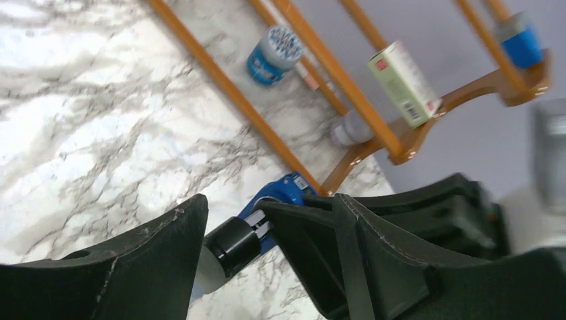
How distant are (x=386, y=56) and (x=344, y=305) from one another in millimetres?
317

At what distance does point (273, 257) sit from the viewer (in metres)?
0.414

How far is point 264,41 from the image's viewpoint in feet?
1.368

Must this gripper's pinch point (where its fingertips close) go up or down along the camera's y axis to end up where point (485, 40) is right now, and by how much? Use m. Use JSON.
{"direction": "up", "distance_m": 0.140}

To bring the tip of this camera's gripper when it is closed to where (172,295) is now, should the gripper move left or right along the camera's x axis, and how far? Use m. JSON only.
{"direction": "left", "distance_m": 0.032}

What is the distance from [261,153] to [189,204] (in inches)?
13.01

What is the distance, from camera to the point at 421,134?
0.384 meters

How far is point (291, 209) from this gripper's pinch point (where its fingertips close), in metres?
0.029

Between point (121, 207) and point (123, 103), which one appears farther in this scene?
point (123, 103)

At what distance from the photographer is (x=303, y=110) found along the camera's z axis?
0.523 meters

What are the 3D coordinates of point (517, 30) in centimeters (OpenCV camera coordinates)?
(24.0, -13.8, 29.6)

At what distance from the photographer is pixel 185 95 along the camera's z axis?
16.30 inches

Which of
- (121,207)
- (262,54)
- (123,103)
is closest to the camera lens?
(121,207)

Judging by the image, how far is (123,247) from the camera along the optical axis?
0.259ft

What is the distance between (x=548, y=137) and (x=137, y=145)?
38.1cm

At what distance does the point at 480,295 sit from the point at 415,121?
1.284 feet

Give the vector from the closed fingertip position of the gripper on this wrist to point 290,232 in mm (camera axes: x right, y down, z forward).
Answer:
(10, 24, 29)

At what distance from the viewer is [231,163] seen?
42.2 cm

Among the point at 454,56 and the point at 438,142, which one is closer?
the point at 454,56

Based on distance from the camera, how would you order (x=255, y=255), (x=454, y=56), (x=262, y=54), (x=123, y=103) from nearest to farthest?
1. (x=255, y=255)
2. (x=123, y=103)
3. (x=262, y=54)
4. (x=454, y=56)

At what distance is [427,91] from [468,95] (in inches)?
1.96

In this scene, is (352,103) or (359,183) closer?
(352,103)

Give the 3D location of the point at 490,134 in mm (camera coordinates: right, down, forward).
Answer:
(342, -48, 477)

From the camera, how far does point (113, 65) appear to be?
372mm

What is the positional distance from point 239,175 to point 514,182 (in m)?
0.463

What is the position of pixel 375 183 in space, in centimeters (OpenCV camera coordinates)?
(17.9, 4.1, 57.6)

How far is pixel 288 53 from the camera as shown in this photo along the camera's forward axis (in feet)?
1.390
